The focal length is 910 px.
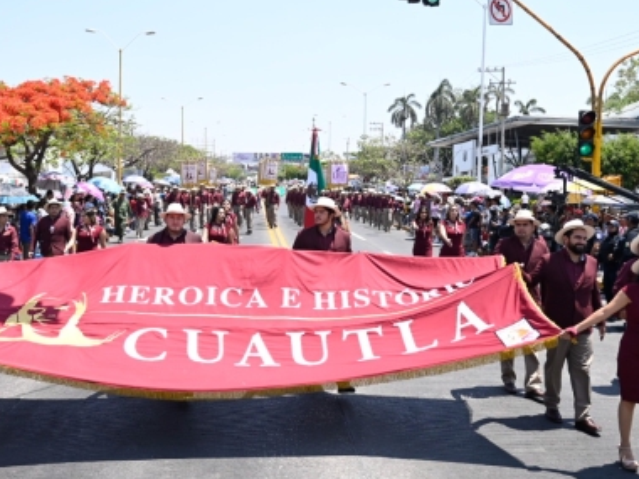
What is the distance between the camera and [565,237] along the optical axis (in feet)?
26.9

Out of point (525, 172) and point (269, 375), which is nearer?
point (269, 375)

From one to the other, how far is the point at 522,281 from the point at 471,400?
146cm

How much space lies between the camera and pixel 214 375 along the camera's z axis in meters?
7.09

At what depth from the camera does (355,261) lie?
8.85m

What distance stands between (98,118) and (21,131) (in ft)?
16.6

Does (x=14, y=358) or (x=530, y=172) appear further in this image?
(x=530, y=172)

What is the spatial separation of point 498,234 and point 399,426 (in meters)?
15.3

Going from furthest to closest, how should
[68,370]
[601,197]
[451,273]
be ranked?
[601,197] → [451,273] → [68,370]

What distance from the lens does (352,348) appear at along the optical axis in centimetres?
762

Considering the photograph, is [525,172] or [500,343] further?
[525,172]

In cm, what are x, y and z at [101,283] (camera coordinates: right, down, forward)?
(-202, 40, 840)

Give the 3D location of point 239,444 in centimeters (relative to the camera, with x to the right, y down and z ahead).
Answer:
(-62, 160, 714)

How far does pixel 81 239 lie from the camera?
47.6 ft

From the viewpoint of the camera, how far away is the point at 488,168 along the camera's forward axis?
57978mm

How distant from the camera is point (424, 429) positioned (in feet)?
25.4

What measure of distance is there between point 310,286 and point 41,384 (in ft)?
10.1

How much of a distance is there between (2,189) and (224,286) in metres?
33.8

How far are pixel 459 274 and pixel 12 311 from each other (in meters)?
4.18

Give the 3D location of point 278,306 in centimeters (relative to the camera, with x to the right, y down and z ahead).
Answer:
(-37, 61, 822)

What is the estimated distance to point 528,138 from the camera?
6763 cm

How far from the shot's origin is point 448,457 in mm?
6934

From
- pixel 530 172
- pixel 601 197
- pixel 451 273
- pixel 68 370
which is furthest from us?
pixel 530 172
